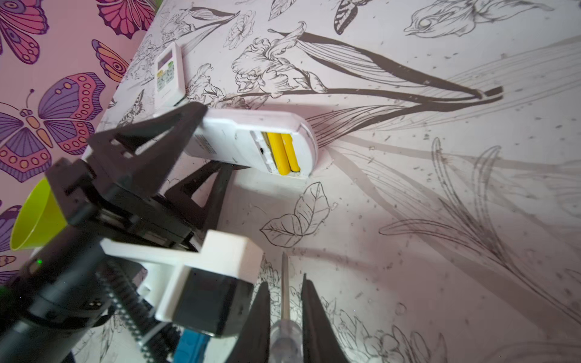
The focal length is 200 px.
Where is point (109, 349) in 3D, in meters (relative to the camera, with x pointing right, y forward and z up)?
(-0.193, 0.225, -0.178)

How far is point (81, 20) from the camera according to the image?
46.1 cm

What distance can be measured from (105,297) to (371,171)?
0.682ft

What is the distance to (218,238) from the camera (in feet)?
0.38

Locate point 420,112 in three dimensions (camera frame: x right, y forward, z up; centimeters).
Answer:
(10.0, 15.1, 4.4)

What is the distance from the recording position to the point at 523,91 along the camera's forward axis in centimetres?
12.7

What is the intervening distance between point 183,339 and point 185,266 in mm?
34

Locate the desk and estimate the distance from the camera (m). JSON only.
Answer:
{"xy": [409, 220], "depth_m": 0.133}

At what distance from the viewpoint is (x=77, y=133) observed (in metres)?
0.48

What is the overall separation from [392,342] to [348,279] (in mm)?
38

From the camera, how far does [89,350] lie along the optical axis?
23.8 cm

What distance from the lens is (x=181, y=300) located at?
105mm

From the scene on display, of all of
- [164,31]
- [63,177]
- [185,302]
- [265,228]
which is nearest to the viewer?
[185,302]

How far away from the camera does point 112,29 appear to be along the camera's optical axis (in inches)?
19.94

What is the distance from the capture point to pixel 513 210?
11.3 centimetres

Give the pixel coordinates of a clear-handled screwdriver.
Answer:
(284,279)

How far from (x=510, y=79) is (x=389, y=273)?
0.14 metres

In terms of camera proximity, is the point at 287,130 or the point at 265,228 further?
the point at 265,228
